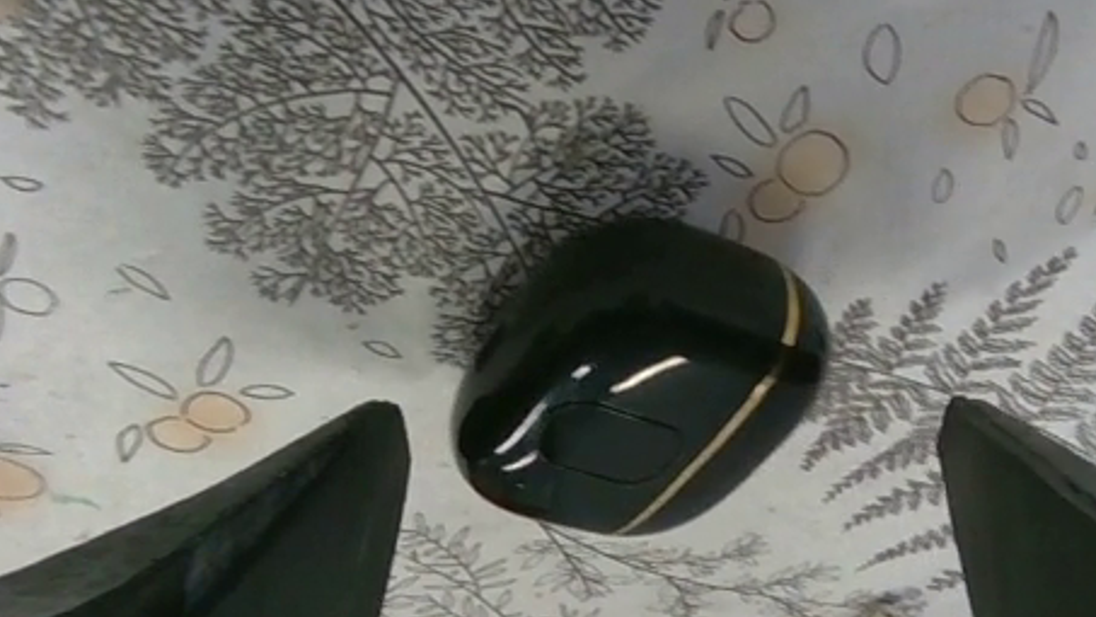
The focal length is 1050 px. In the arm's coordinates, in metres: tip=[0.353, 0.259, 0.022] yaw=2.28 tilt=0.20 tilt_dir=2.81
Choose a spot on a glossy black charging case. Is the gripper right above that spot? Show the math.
Glossy black charging case: pixel (649, 359)
Spot straight below the gripper: (672, 421)
Error right in the picture ≈ -0.004 m
Error up in the picture ≈ 0.020 m
Picture right, in the arm's axes = (cos(yaw), sin(yaw)) = (cos(2.28), sin(2.28)) = (-0.651, 0.759)
Picture up, in the arm's axes = (-sin(yaw), cos(yaw)) = (-0.759, -0.651)
Move = error right × picture right + error up × picture up = -0.004 × (-0.651, 0.759) + 0.020 × (-0.759, -0.651) = (-0.013, -0.016) m
New position = tip + move = (0.353, 0.259) + (-0.013, -0.016) = (0.340, 0.243) m
Distance to move = √((-0.013)² + (-0.016)²) = 0.021 m
Lined up (within 0.02 m)? 0.021 ≥ 0.02, so no
